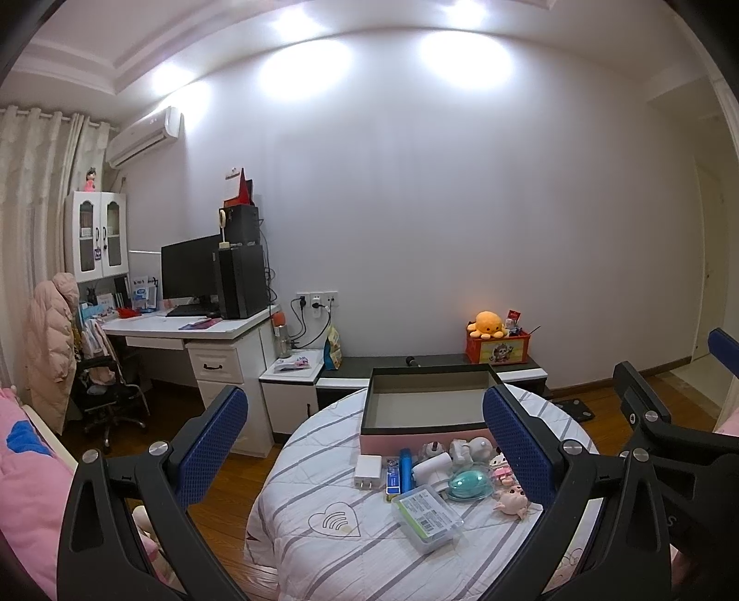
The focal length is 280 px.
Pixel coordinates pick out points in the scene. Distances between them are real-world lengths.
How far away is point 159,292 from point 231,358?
3.842ft

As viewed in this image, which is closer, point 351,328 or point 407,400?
point 407,400

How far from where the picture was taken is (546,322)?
4.906 feet

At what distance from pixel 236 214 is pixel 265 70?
45.00 inches

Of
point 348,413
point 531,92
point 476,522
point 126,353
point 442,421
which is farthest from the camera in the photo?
point 126,353

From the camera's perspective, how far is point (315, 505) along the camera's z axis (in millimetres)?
314

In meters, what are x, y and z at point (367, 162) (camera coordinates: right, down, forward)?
(0.027, -0.788, 1.442)

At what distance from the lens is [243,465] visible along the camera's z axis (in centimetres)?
122.9

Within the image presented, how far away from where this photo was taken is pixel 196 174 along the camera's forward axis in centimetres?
156.4

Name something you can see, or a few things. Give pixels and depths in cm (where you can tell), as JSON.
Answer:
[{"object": "clear plastic case", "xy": [427, 512]}, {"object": "round bench", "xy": [324, 546], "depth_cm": 24.7}, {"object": "white charger", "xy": [368, 470], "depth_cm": 36.8}, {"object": "blue tube", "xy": [405, 469], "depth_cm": 36.1}]

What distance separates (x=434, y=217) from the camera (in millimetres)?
1464

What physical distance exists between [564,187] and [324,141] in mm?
1481

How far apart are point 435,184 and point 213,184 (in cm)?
139.2

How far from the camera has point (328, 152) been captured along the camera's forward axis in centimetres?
145.4

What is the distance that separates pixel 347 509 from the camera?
0.309 m

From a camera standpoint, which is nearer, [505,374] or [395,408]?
[395,408]

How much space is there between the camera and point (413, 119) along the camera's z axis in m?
1.362

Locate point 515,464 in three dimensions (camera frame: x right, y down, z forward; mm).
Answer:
(52, 54, 75)
